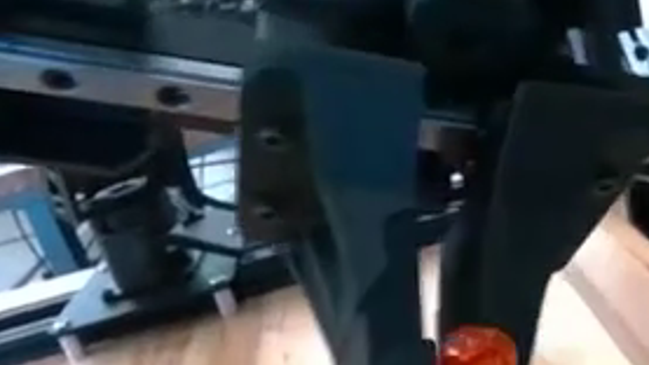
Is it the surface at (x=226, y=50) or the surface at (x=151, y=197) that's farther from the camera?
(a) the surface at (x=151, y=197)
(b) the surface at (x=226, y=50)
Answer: (a)
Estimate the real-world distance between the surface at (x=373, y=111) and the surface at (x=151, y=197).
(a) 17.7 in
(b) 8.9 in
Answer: (a)
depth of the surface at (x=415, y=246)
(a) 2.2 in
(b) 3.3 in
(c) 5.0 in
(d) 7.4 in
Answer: (c)
